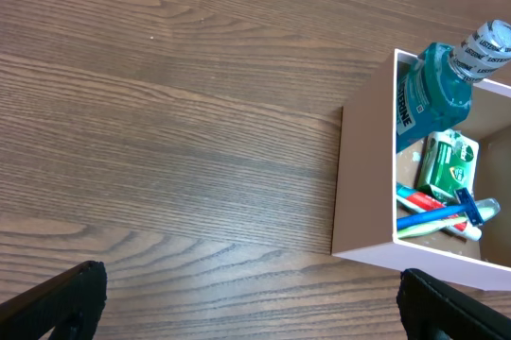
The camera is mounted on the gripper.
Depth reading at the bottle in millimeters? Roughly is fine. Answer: 239 mm.
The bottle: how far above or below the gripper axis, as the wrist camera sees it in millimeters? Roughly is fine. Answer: 41 mm up.
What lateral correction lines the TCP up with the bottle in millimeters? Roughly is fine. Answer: 158 mm to the right.
